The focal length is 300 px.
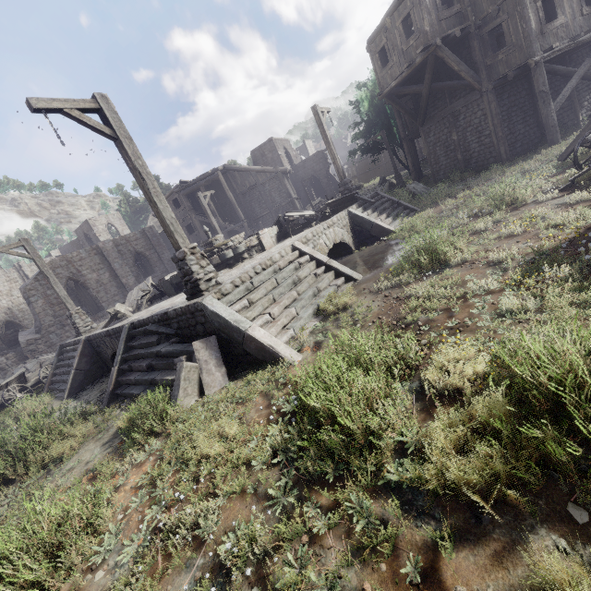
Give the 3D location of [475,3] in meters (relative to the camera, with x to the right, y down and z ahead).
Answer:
(8.37, -13.62, 13.77)

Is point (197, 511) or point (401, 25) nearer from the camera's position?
point (197, 511)

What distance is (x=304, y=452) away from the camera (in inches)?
127

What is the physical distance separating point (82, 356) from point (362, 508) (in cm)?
1219

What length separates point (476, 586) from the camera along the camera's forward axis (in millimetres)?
1761

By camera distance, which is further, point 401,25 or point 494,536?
point 401,25

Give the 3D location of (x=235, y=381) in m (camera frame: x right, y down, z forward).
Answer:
(-1.16, 1.68, 5.77)

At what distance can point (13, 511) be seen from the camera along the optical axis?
15.5 feet

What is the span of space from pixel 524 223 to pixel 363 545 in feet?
23.5

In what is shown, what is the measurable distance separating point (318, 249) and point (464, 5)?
14833mm

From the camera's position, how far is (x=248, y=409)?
464cm

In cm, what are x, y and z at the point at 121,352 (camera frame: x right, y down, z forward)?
(-485, 158, 823)

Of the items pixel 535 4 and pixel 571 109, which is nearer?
pixel 535 4

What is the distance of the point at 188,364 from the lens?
578 cm

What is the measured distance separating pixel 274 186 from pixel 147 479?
29512 mm

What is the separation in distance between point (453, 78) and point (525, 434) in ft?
66.3

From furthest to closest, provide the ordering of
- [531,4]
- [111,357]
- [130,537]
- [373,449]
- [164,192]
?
[164,192]
[531,4]
[111,357]
[130,537]
[373,449]

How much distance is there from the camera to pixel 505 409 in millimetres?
2494

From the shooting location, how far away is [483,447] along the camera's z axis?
2.30 m

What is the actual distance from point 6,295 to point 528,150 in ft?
180

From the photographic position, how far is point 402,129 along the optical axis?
845 inches

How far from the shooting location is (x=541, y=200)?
762 centimetres

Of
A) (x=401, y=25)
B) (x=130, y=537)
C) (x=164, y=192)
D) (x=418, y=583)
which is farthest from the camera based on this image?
(x=164, y=192)
